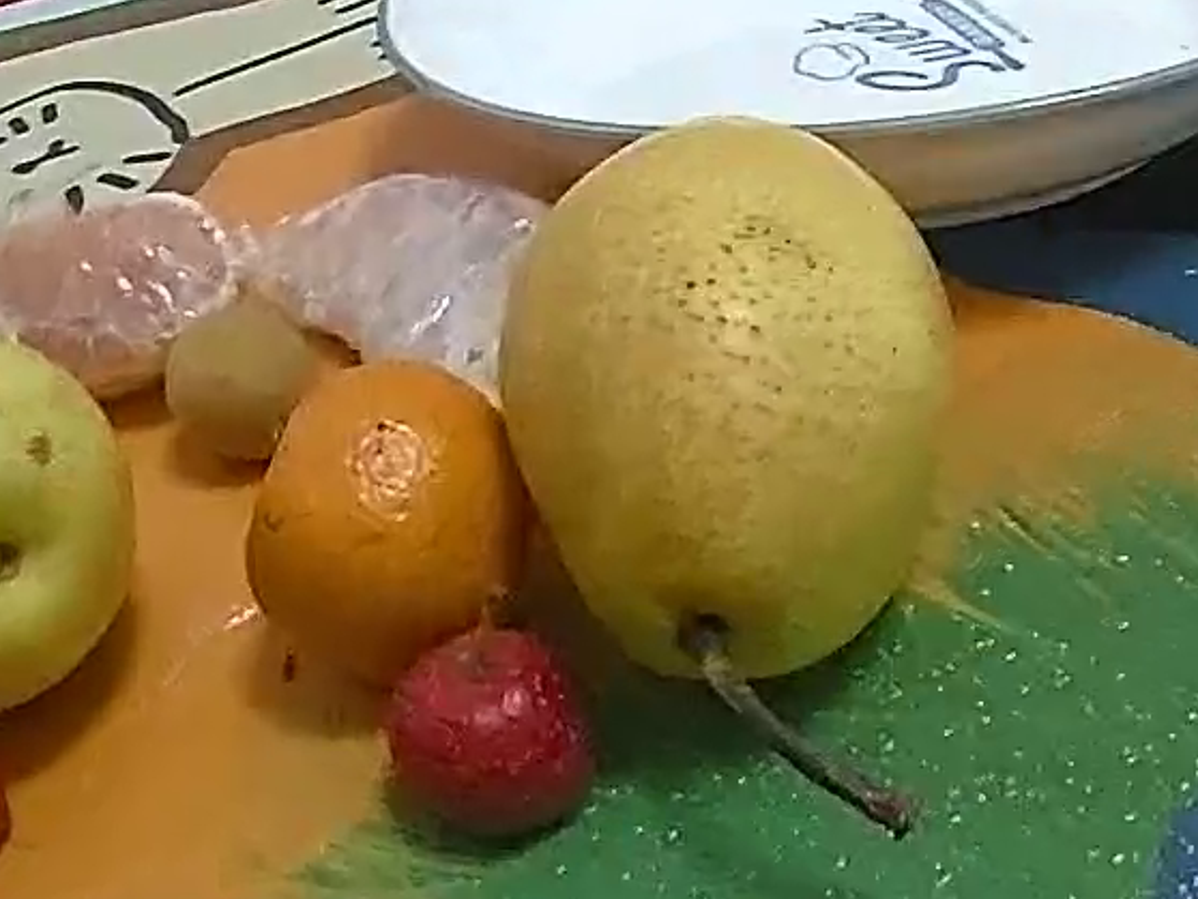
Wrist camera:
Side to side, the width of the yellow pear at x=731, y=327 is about 6 cm.
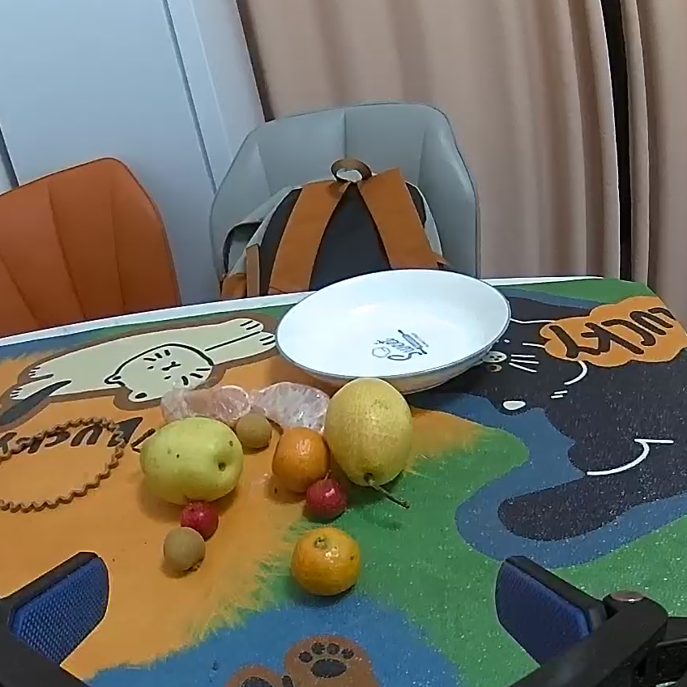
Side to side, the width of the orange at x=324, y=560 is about 4 cm.
